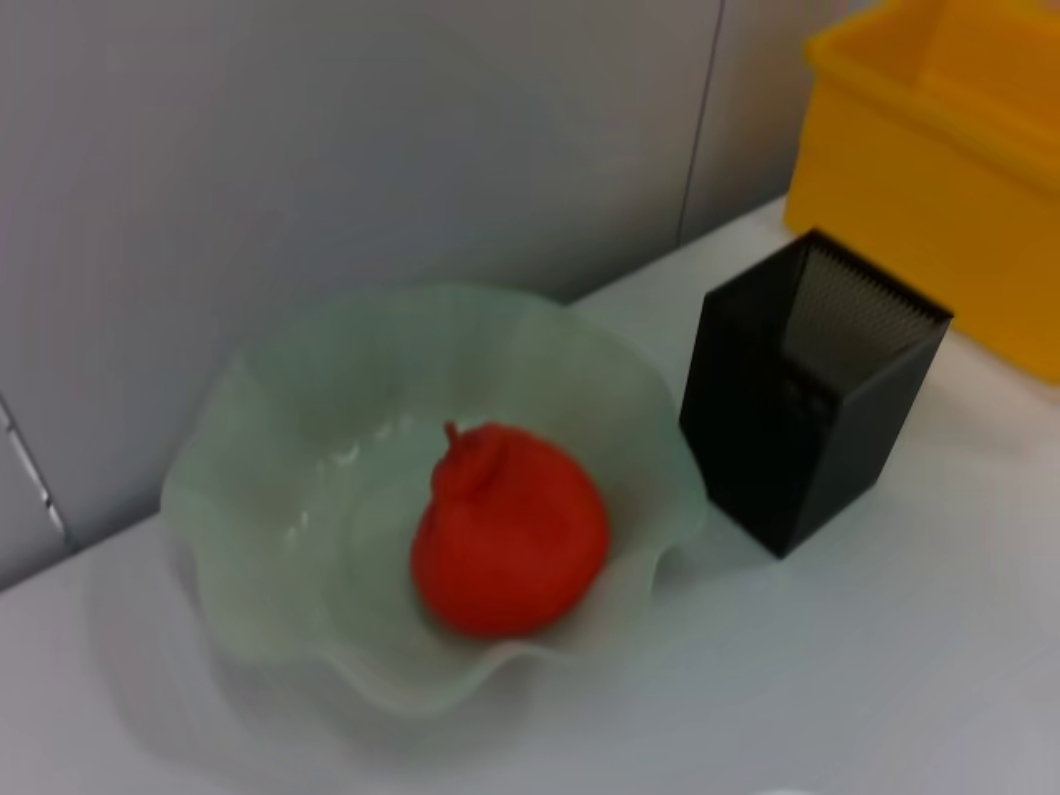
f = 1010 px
Can the hand, opened 42 centimeters, get around the fruit plate at [282, 481]? Yes or no?
Yes
From this vantage point, how far off is the pen holder at [804, 390] (cm)? No need to be exact.
About 39 centimeters
Camera distance of the orange at [505, 530] (cm)? No need to be exact.
About 40 centimeters
